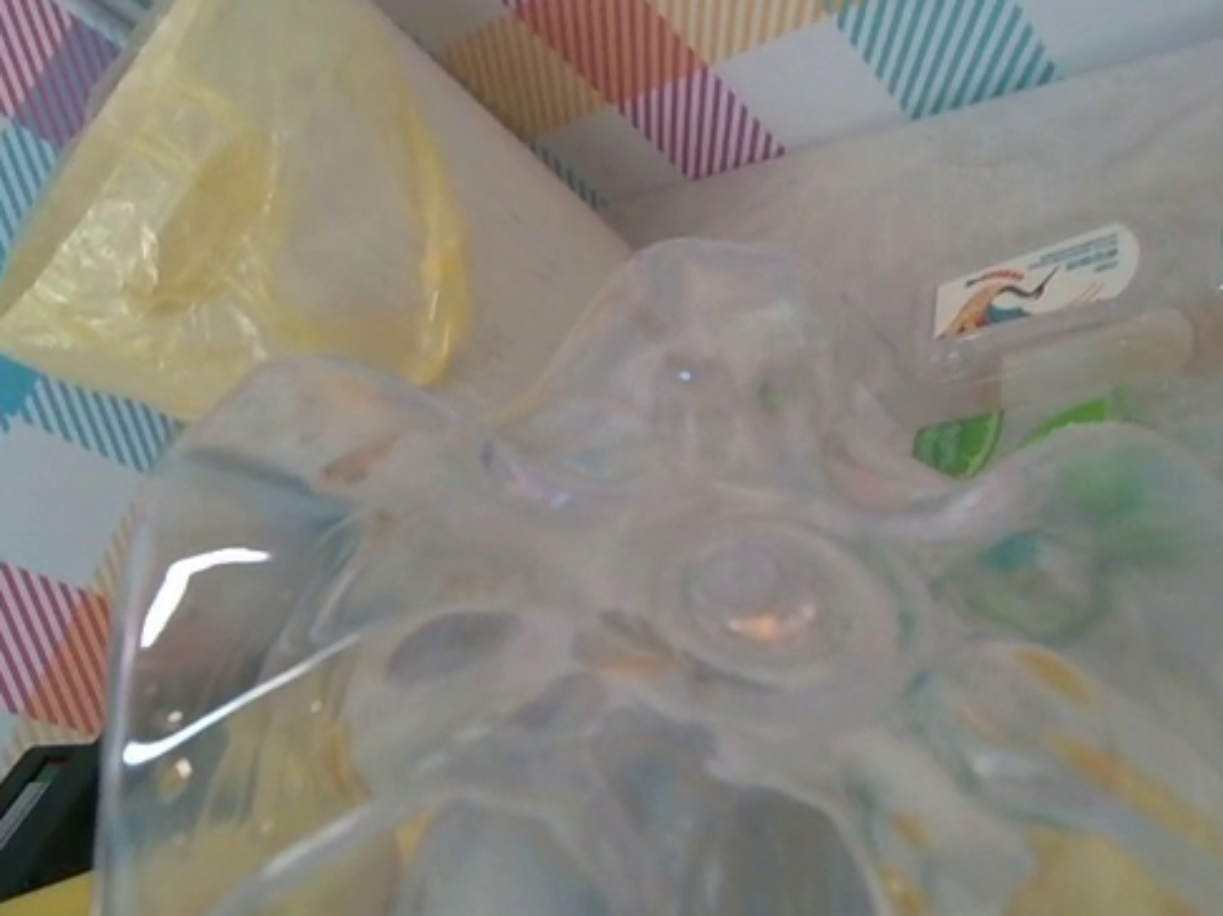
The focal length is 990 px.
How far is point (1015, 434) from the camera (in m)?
0.342
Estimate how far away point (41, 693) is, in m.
0.647
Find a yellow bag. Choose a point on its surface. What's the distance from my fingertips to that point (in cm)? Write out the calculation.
Where the fingertips would meet: pixel (675, 826), depth: about 9.3 cm
Yellow bag: pixel (250, 210), depth: about 41.8 cm
Forward = object depth - fingertip depth = 41.8 - 9.3 = 32.5 cm
Right of the fingertips: about -17.6 cm
Down from the fingertips: about -13.9 cm
Total distance = sqrt(forward^2 + right^2 + down^2) = sqrt(32.5^2 + (-17.6)^2 + (-13.9)^2) = 39.5 cm
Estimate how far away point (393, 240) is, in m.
0.464
